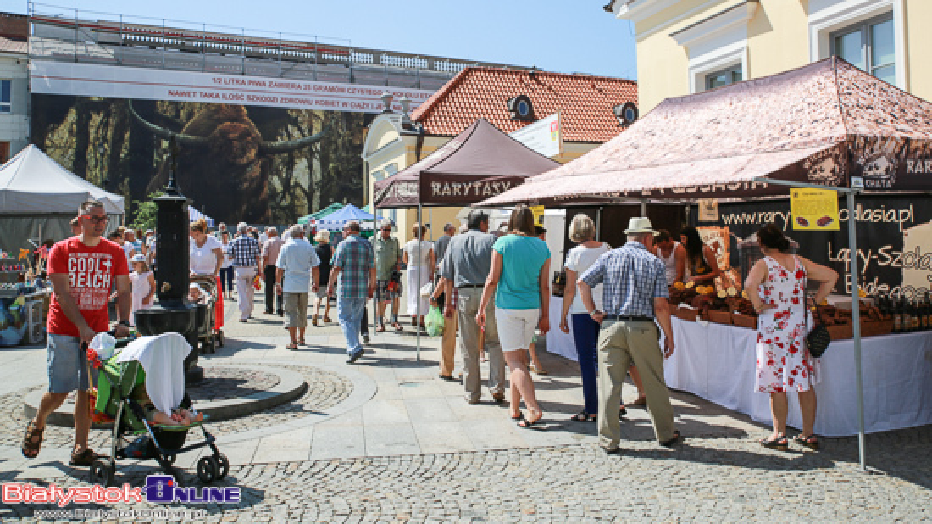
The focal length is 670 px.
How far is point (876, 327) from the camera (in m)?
5.596
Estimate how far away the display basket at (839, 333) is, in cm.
550.0
